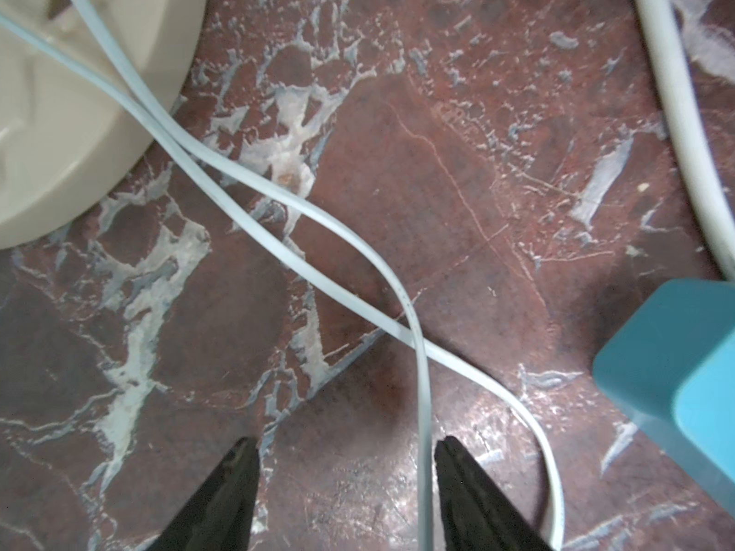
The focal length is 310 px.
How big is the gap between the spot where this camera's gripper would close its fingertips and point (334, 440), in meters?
0.03

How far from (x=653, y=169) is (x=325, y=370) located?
14.0 centimetres

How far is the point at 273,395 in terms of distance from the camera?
0.12m

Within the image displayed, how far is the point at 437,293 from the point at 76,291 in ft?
0.48

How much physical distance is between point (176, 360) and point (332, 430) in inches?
2.69

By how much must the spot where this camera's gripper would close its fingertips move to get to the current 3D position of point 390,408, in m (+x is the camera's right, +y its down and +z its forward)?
(0.015, -0.001, 0.026)

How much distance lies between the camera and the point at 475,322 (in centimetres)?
12.1

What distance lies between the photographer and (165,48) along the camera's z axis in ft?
0.34

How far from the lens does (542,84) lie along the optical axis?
11.7cm

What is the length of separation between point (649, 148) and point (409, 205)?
0.09 meters

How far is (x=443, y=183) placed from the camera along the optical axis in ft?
0.39

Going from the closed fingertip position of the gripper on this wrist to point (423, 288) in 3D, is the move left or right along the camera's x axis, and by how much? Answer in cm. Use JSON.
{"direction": "right", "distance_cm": 2.8}

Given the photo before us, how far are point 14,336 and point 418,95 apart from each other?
0.614 feet

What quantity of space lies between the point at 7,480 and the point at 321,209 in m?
0.17

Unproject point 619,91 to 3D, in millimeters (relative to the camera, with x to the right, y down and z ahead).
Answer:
(90, -62, 118)

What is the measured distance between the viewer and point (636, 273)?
12.1 cm

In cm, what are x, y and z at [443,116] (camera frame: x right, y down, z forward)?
(2.8, -5.5, 11.7)

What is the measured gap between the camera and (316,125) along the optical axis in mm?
117

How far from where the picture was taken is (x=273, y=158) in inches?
4.60

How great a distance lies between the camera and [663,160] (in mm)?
119

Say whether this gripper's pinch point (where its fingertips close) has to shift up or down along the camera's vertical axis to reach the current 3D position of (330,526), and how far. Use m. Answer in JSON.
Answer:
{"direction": "down", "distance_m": 0.044}

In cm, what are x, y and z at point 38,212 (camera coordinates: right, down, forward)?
(-11.9, -2.1, 10.3)
